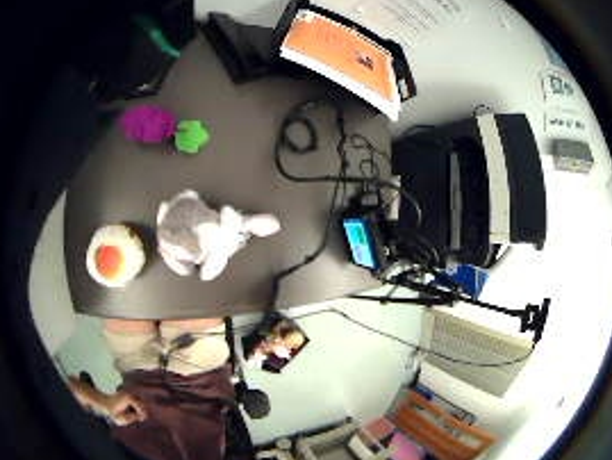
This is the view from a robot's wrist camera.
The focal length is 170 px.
Query: Please report the distance between the lens and the spot at pixel column 242, row 263.
A. 166 mm
B. 319 mm
C. 87 mm
Result: B
Query: Please report the distance between the lens and the spot at pixel column 278, row 146.
A. 655 mm
B. 2773 mm
C. 318 mm
D. 1348 mm
Result: C
Query: Please report the distance between the lens and the spot at pixel column 178, row 324.
A. 651 mm
B. 333 mm
Result: B
Query: Please report the distance between the lens and the spot at pixel column 449, row 199.
A. 550 mm
B. 1068 mm
Result: A
Query: Please report the distance between the lens and the spot at pixel column 226, row 155.
A. 296 mm
B. 205 mm
C. 142 mm
D. 426 mm
Result: A
